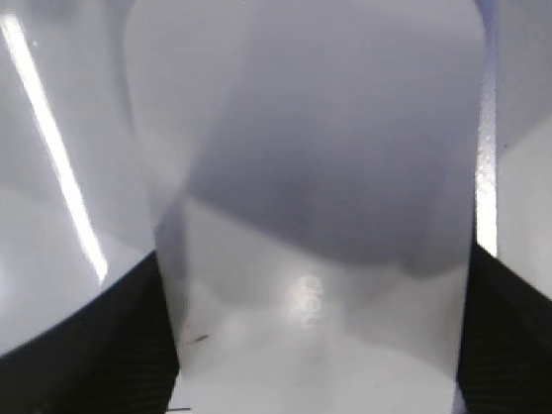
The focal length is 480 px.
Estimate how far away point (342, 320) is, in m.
0.100
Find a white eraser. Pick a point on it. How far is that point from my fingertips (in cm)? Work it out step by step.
Where the fingertips would meet: pixel (314, 266), depth ≈ 12.1 cm
White eraser: pixel (307, 144), depth ≈ 8.8 cm
Forward = object depth - fingertip depth = 8.8 - 12.1 = -3.3 cm
Right of the fingertips ≈ -0.1 cm
Down from the fingertips ≈ -2.9 cm
Distance = √(forward² + right² + down²) = √((-3.3)² + (-0.1)² + (-2.9)²) = 4.4 cm
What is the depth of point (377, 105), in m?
0.085
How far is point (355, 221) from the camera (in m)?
0.092
